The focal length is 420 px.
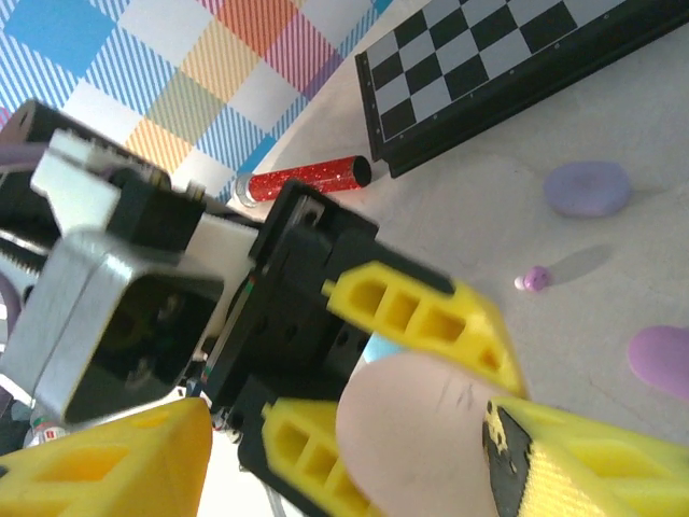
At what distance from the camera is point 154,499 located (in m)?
0.07

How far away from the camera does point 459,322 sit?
123 millimetres

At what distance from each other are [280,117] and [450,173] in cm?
37.7

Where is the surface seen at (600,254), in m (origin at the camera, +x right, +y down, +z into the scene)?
(0.204, -0.004, 0.329)

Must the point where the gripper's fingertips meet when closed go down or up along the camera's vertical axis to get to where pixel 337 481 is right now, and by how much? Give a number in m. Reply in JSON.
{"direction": "down", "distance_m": 0.029}

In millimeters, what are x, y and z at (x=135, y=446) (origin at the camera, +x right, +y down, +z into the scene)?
(-34, 31, 69)

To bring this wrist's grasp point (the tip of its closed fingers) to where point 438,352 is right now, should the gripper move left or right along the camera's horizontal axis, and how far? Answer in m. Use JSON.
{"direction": "right", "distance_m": 0.026}

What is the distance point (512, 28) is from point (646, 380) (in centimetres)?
32.9

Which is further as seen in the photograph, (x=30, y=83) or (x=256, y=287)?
(x=30, y=83)

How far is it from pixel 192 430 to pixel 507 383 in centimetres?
7.8

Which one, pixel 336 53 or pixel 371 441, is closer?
pixel 371 441

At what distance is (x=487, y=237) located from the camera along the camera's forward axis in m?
0.39

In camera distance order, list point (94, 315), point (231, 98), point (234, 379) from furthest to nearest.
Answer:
point (231, 98)
point (234, 379)
point (94, 315)

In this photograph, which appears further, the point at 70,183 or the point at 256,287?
the point at 256,287

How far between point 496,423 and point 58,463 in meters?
0.08

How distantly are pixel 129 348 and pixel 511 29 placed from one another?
44.3 cm

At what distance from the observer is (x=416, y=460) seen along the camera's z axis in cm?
10.3

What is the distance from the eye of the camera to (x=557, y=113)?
0.39m

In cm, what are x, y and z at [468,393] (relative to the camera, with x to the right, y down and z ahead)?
(3.1, 3.2, 10.2)

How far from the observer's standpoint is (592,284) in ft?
1.07

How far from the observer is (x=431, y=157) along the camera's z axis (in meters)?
0.46

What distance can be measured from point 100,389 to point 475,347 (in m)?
0.09

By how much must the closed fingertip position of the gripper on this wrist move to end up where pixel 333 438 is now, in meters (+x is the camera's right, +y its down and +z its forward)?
(-0.003, 0.018, 0.031)

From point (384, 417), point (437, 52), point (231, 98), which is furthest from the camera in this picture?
point (231, 98)

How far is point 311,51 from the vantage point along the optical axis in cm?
66.1

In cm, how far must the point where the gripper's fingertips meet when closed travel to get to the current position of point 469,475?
3.2

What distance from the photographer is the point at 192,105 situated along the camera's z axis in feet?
2.08
